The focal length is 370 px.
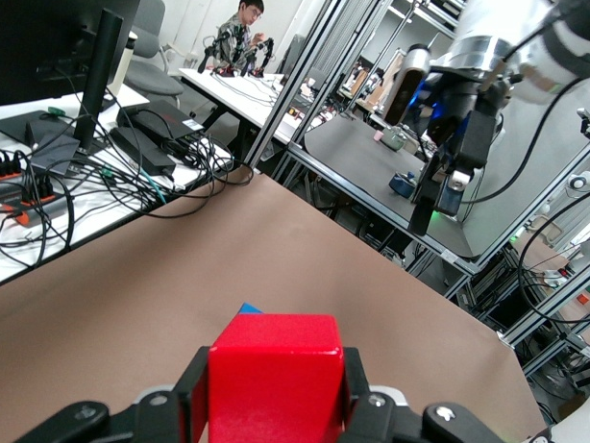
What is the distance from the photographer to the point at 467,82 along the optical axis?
43.4cm

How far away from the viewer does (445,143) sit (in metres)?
0.45

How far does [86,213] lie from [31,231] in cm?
11.7

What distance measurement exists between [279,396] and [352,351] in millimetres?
37

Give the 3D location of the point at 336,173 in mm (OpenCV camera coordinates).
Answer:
(238, -273, 2124)

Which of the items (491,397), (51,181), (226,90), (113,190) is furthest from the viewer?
(226,90)

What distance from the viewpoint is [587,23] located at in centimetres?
35.8

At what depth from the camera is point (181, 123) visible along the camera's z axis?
4.188ft

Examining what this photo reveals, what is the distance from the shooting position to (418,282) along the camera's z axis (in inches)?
55.44

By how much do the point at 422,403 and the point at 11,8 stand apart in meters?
1.11

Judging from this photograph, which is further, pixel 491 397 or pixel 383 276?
pixel 383 276

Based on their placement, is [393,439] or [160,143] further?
[160,143]

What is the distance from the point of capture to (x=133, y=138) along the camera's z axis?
1.05 meters

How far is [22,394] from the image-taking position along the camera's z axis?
45.7 cm

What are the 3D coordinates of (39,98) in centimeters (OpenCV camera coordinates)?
(-55.8, -26.9, 82.0)

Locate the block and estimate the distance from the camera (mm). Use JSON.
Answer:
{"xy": [275, 381], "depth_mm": 132}

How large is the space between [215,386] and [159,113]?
1.25m

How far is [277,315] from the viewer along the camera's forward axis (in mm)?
173
